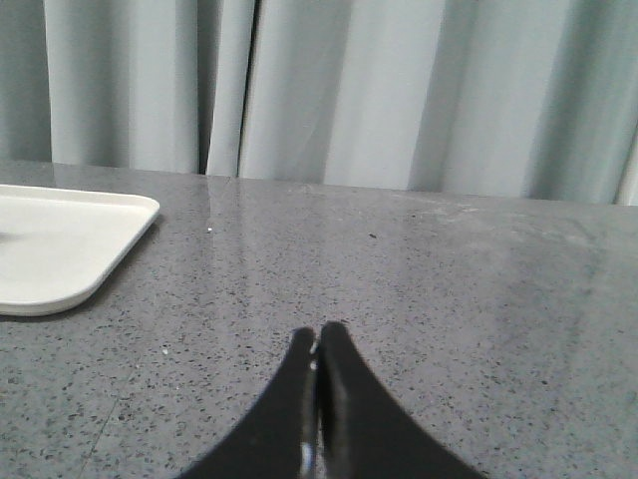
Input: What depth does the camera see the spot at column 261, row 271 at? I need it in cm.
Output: 39.4 cm or so.
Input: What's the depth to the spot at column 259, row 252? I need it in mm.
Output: 430 mm, roughly.
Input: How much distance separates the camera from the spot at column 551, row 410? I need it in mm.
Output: It's roughly 266 mm from the lens.
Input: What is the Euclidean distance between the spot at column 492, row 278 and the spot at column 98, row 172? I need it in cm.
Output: Roughly 48.3 cm in a straight line.
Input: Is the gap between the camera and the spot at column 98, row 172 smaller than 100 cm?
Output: yep
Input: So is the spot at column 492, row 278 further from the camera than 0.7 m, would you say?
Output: nope
